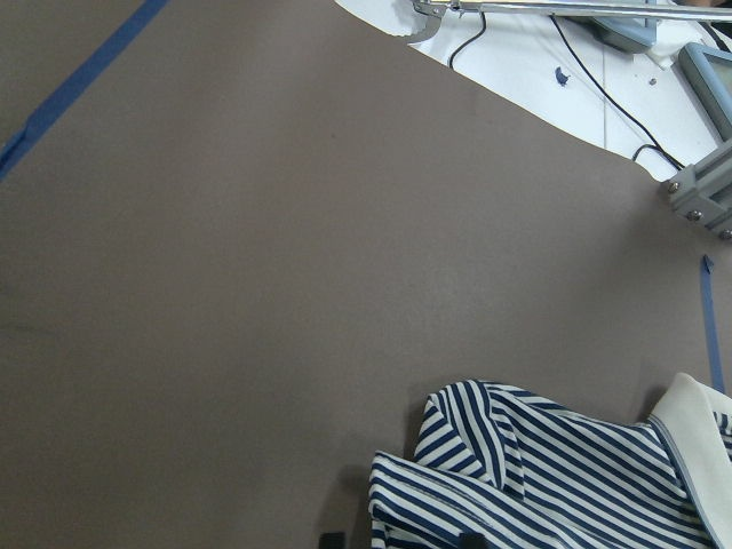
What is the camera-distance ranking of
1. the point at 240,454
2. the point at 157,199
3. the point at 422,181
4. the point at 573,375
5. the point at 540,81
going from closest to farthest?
the point at 240,454 < the point at 157,199 < the point at 573,375 < the point at 422,181 < the point at 540,81

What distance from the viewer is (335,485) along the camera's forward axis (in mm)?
211

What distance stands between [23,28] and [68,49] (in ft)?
0.074

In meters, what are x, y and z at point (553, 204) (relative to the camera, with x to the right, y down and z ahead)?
(0.123, -0.048, 0.351)

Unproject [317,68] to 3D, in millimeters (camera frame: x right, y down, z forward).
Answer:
(-30, -128, 326)

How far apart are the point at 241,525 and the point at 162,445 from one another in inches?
1.61

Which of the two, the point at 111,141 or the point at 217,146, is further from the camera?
the point at 217,146

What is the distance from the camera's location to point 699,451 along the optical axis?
11.07 inches

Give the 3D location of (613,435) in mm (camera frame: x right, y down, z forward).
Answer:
(120, 76, 257)

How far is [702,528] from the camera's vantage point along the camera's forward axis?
272 mm

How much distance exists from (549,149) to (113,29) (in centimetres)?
28.5

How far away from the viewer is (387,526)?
7.97 inches

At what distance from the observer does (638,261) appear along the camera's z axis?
1.170 ft

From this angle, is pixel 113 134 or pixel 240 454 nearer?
pixel 240 454

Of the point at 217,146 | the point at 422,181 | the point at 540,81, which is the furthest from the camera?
the point at 540,81

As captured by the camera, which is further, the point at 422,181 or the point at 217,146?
the point at 422,181

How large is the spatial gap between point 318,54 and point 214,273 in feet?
0.568

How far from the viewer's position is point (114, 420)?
193mm

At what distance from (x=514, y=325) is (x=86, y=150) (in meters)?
0.228

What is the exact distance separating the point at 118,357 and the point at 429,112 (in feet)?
0.791

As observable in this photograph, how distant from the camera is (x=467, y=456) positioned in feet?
0.738

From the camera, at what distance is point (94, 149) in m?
0.242

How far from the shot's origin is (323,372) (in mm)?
232
